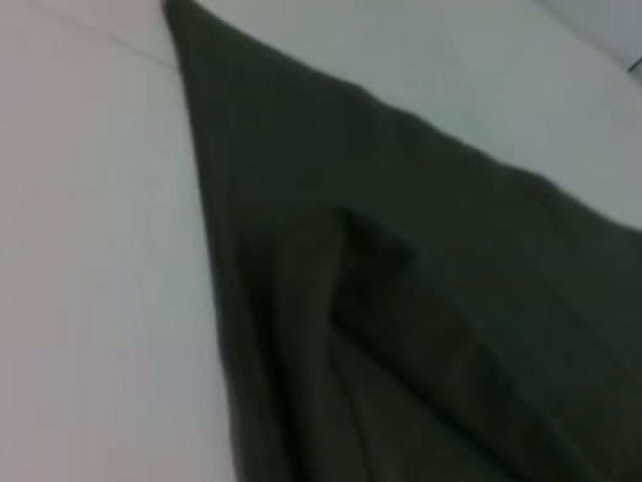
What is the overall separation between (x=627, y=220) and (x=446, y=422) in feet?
1.481

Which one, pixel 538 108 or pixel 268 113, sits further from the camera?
pixel 538 108

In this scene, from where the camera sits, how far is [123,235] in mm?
278

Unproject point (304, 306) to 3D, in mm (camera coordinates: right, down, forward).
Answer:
(-7, 26, 304)

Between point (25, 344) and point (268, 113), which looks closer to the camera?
point (25, 344)

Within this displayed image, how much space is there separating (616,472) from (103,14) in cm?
33.9

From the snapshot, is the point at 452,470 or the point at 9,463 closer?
the point at 9,463

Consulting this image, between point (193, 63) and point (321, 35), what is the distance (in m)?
0.159

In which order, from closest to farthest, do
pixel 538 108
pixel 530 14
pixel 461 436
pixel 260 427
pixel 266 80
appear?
1. pixel 260 427
2. pixel 461 436
3. pixel 266 80
4. pixel 538 108
5. pixel 530 14

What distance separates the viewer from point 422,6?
0.721 metres

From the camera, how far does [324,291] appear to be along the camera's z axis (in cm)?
31.9

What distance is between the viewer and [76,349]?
0.770 feet

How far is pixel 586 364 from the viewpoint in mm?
444

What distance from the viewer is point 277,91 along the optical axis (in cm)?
42.2

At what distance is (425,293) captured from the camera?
0.373m

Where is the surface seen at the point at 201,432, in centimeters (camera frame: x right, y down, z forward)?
(-3.8, 6.1, 24.2)

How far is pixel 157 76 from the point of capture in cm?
36.0

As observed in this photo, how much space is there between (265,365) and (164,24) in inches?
8.01

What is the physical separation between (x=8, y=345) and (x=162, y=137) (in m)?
0.135

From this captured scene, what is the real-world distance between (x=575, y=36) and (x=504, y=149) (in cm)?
62.9

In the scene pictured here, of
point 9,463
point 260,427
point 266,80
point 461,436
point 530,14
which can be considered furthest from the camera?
point 530,14

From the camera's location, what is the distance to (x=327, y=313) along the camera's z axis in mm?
316

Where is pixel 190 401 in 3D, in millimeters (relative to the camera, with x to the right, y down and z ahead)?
(-42, 53, 248)
